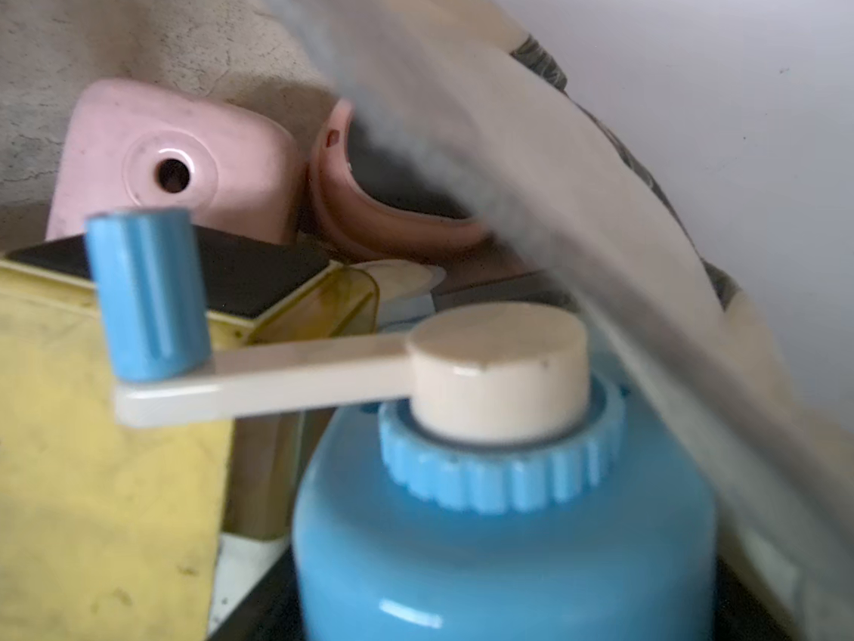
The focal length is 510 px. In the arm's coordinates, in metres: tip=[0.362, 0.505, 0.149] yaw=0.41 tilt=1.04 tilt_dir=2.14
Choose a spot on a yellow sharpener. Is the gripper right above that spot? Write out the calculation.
Yellow sharpener: at (81, 487)
Spot straight below the gripper: (500, 557)
Gap right in the picture ≈ -0.067 m
Gap up in the picture ≈ 0.008 m
Picture right, in the arm's axes = (cos(yaw), sin(yaw)) = (cos(0.41), sin(0.41)) = (0.917, 0.399)
Picture up, in the arm's axes = (-sin(yaw), cos(yaw)) = (-0.399, 0.917)
Move = gap right × picture right + gap up × picture up = -0.067 × (0.917, 0.399) + 0.008 × (-0.399, 0.917) = (-0.065, -0.019) m
New position = tip + move = (0.362, 0.505) + (-0.065, -0.019) = (0.297, 0.486) m
Distance to move = √((-0.065)² + (-0.019)²) = 0.068 m
Lined up (within 0.02 m)? 0.068 ≥ 0.02, so no
